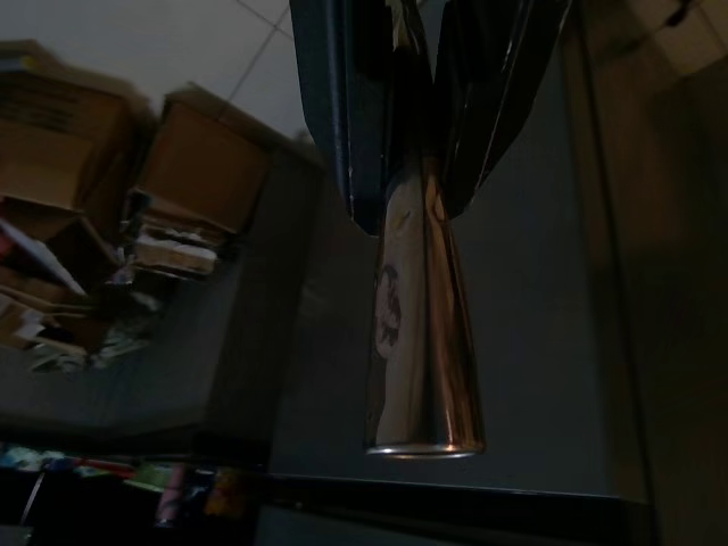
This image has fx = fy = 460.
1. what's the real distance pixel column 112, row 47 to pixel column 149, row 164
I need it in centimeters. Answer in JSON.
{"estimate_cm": 22.5}
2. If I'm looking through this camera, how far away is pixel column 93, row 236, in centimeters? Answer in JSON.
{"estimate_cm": 95.5}
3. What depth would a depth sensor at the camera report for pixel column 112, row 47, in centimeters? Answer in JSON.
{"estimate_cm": 88.3}
